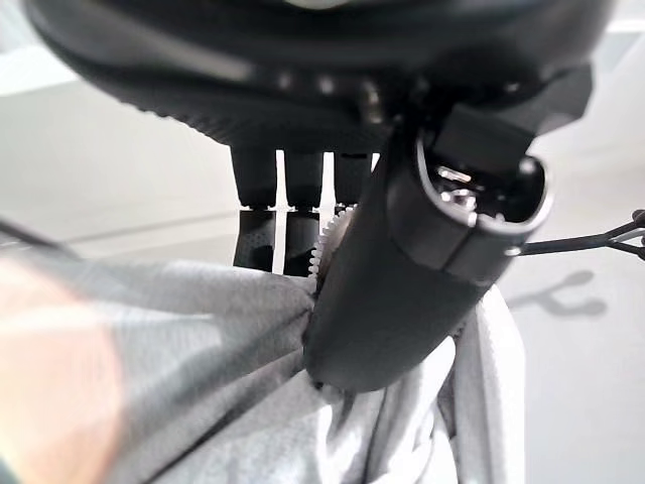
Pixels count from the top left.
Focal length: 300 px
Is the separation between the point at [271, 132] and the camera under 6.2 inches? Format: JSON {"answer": true}
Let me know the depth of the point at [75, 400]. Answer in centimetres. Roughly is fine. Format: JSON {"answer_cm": 11}
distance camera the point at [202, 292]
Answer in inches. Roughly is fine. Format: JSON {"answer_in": 5}
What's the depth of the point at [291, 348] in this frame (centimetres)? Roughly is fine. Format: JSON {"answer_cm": 11}
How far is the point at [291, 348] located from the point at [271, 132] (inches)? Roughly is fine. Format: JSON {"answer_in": 3}
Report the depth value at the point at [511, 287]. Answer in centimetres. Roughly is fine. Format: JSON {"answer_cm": 71}
